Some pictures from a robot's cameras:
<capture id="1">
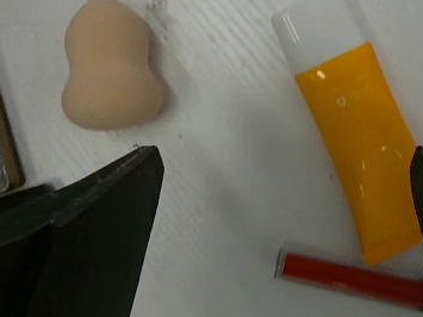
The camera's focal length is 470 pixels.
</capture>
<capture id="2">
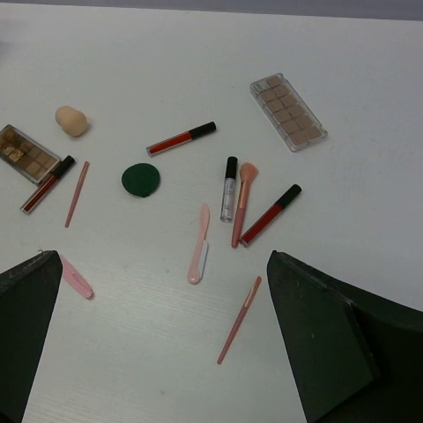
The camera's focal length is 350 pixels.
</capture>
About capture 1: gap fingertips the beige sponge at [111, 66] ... 7.8 cm.
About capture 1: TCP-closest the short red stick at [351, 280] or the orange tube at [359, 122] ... The orange tube.
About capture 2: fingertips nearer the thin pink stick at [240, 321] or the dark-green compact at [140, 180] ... The thin pink stick.
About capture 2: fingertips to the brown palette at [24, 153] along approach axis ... 32.6 cm.
